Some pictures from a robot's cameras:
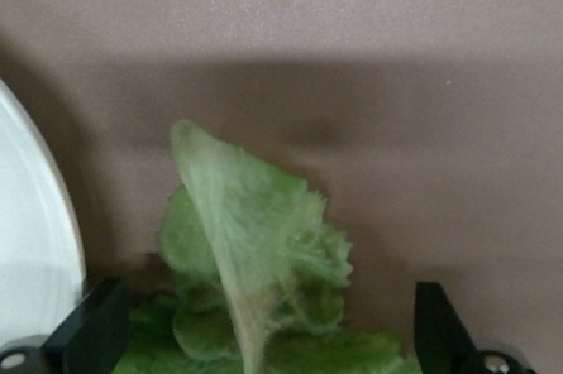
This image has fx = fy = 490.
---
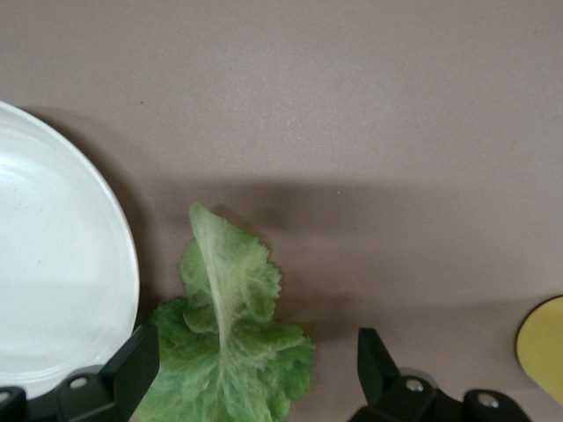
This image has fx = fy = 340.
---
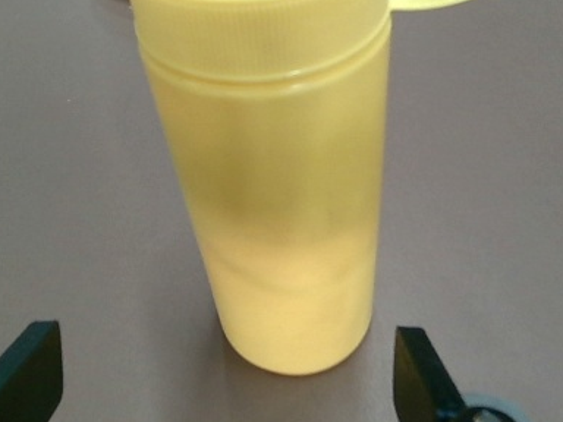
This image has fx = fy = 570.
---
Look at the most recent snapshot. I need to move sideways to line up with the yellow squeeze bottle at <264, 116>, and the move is 0.01 m to the right.
